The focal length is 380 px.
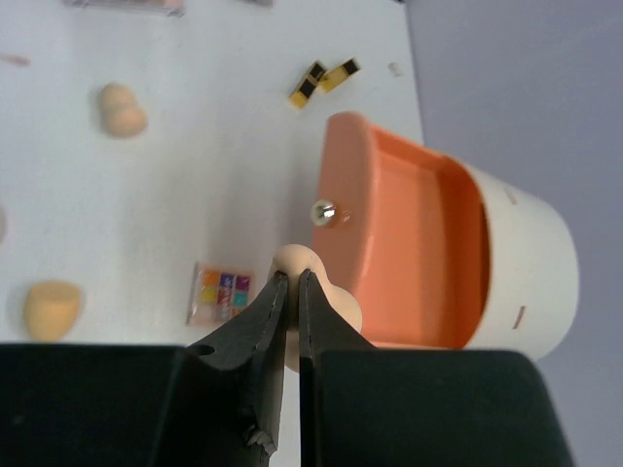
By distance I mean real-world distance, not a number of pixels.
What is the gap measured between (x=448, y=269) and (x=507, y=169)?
0.267m

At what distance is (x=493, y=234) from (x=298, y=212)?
0.877 ft

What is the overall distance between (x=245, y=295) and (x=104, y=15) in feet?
1.189

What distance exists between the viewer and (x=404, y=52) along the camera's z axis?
727 mm

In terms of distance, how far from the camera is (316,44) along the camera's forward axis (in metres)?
0.606

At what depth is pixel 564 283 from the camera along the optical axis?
1.237ft

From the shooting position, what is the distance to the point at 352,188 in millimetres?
281

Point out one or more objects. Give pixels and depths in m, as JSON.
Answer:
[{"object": "open orange drawer", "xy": [408, 242], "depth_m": 0.370}, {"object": "cream egg-shaped sponge", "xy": [311, 264], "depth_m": 0.150}]

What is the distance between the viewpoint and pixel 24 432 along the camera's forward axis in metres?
0.030

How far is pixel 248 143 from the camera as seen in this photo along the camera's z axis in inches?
19.78

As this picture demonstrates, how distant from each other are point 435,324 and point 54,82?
1.504ft

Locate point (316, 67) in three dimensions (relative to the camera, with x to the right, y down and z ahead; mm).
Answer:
(8, -257, 567)

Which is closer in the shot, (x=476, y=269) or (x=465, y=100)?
(x=476, y=269)

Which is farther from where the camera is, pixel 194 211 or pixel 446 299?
pixel 194 211

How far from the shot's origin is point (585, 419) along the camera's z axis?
0.475m

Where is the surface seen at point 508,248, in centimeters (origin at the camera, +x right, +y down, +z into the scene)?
(17.1, 0.8, 32.9)

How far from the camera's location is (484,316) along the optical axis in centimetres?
31.4

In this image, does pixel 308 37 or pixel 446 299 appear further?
pixel 308 37
